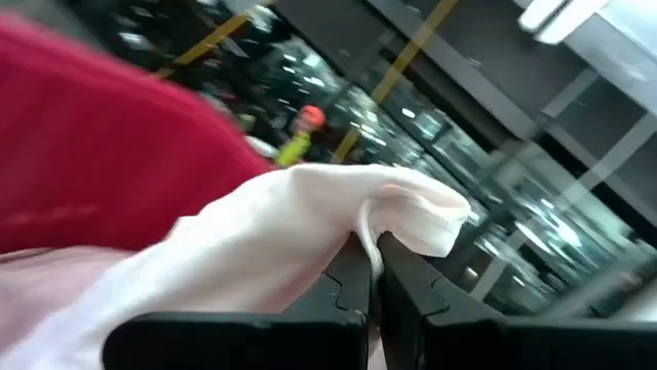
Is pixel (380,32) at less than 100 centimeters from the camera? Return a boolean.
False

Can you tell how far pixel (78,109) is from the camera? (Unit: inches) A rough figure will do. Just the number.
9

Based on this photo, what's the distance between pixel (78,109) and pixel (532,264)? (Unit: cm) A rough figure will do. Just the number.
315

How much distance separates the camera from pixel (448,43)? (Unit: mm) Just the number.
2557

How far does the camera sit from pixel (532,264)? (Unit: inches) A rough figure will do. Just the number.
107

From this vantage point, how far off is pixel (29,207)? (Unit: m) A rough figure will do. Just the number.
0.24

